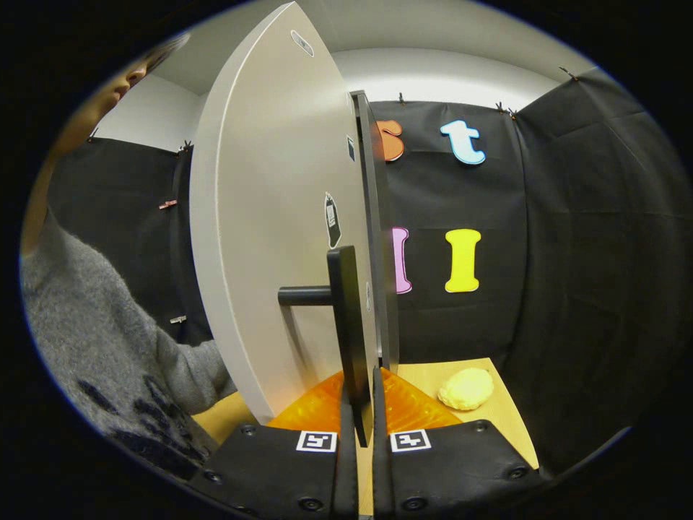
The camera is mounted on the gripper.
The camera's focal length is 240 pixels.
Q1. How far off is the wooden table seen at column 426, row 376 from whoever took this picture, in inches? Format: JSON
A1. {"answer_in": 26.7}

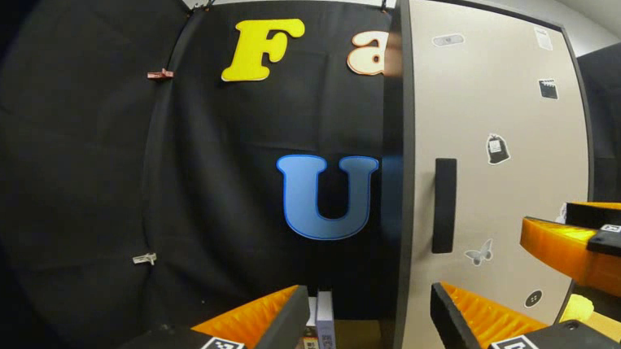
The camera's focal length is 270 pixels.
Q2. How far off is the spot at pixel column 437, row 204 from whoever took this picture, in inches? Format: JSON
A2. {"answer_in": 12.3}

